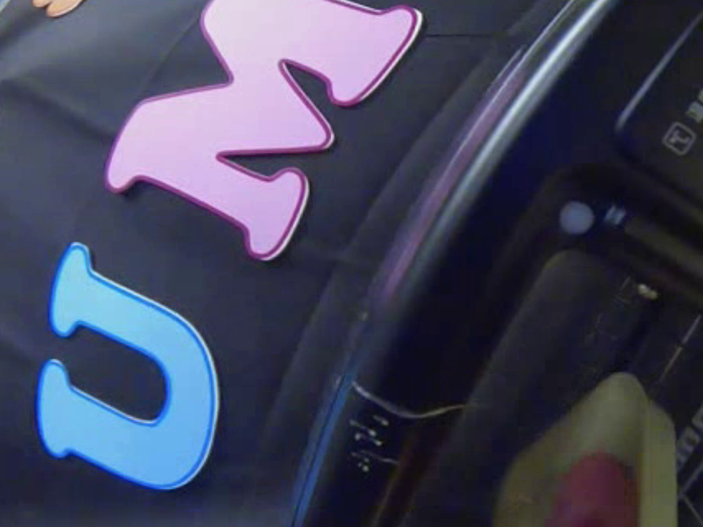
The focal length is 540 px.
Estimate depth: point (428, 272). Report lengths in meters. about 0.080m
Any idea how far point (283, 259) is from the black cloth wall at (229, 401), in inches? about 8.5in
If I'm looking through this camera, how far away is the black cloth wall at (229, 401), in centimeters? about 69.2cm
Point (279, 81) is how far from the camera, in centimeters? about 65.1cm
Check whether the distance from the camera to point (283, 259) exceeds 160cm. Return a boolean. false
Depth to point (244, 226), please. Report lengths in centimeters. about 67.2cm
